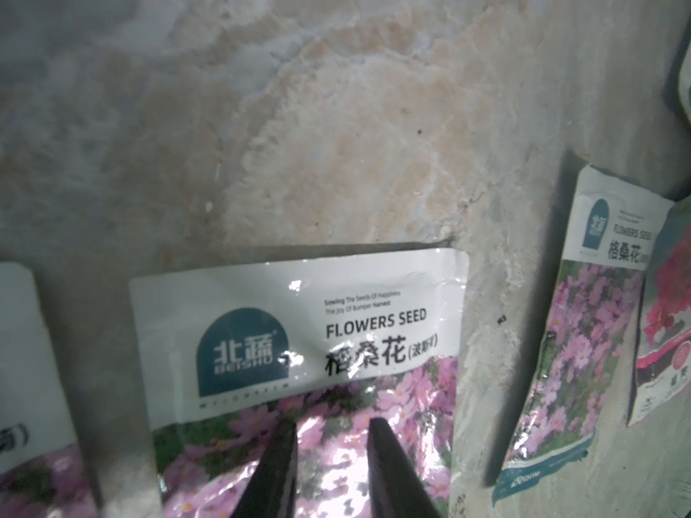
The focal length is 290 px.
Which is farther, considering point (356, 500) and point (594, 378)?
point (594, 378)

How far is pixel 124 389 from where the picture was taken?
7.4cm

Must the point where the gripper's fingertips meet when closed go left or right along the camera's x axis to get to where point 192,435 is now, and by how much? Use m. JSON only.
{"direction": "left", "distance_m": 0.040}

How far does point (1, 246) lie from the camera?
5.9 cm

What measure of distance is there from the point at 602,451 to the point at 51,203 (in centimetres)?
35.1

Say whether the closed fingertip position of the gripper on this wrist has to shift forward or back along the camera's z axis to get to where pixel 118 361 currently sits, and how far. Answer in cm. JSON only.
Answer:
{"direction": "back", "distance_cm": 2.2}

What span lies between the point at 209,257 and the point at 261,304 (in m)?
0.02

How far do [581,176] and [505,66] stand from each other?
6.9 cm

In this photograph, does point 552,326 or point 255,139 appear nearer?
point 255,139

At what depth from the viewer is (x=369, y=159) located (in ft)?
0.32

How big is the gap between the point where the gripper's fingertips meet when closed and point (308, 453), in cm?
1.8

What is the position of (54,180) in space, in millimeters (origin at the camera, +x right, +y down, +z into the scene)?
(-65, -16, 61)

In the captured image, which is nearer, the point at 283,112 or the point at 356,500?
the point at 283,112

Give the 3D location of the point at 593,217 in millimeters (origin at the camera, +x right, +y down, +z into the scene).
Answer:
(130, -20, 160)

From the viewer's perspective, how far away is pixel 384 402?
0.11 meters

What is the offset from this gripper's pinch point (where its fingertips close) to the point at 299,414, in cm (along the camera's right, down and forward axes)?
(-1.1, -0.2, 0.3)

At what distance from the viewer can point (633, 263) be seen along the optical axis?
0.19m

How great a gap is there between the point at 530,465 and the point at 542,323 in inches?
3.38

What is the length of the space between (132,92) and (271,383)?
82 mm

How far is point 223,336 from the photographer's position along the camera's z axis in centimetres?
8.2

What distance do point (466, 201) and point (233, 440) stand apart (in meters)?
0.12

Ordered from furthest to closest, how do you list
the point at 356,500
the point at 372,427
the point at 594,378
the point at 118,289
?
the point at 594,378
the point at 356,500
the point at 372,427
the point at 118,289

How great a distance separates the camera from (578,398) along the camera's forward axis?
7.56 inches

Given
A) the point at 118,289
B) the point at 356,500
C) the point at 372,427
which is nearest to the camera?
the point at 118,289

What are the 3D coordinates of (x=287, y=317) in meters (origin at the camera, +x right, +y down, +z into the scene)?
(-0.018, 0.017, 0.090)

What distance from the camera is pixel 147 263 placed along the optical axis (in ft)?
0.24

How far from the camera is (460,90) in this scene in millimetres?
108
